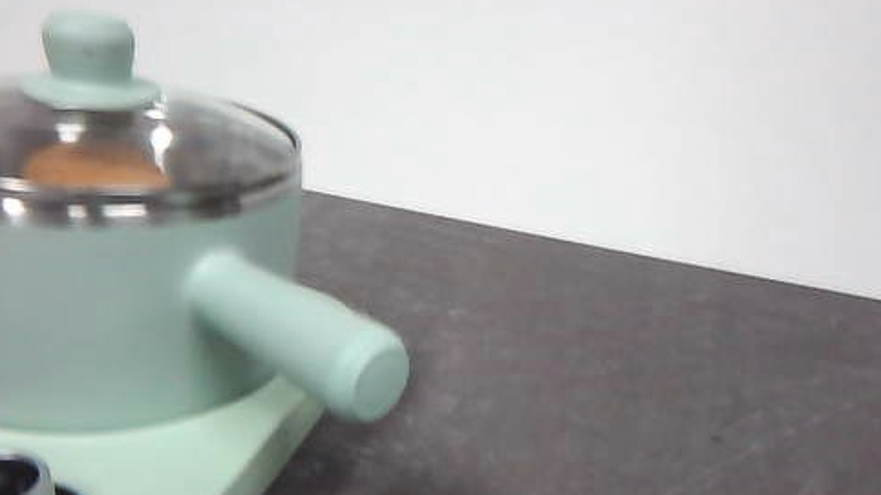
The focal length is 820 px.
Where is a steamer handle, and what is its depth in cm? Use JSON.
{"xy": [300, 335], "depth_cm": 25.7}
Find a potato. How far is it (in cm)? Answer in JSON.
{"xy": [94, 168], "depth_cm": 27.2}
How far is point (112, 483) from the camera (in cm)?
27.6
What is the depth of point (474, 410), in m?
0.456
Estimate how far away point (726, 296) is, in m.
0.662
